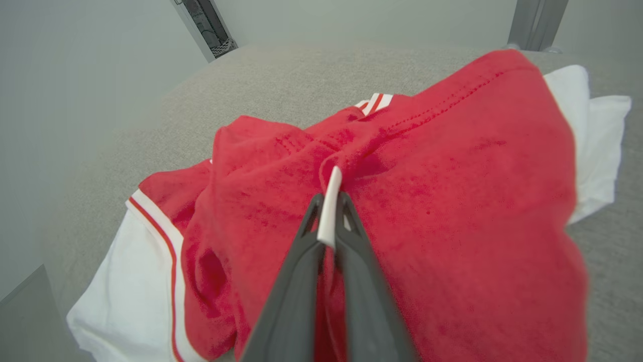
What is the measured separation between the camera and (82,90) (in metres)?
0.62

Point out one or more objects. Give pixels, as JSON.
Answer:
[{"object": "small white label", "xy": [329, 211]}]

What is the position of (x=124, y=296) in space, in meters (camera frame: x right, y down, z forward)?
(-0.140, 0.083, 0.172)

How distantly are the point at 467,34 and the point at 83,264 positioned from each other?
0.73 m

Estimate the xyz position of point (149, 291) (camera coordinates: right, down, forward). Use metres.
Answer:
(-0.117, 0.078, 0.168)

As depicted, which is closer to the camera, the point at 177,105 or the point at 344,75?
the point at 344,75

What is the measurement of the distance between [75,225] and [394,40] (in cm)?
70.9

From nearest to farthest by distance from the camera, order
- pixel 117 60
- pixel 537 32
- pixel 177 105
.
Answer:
pixel 177 105, pixel 537 32, pixel 117 60

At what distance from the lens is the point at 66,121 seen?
61.6 cm

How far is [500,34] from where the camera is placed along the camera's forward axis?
48.1 cm

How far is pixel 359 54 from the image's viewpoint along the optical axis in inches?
12.82

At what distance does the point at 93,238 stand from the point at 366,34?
27.53 inches

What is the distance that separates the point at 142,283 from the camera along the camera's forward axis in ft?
0.57

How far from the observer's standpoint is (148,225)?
19.8 cm

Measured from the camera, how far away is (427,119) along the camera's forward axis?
14.8 cm

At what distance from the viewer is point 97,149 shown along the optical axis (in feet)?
1.29

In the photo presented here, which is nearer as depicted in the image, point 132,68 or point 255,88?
point 255,88

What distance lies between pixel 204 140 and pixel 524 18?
598 millimetres
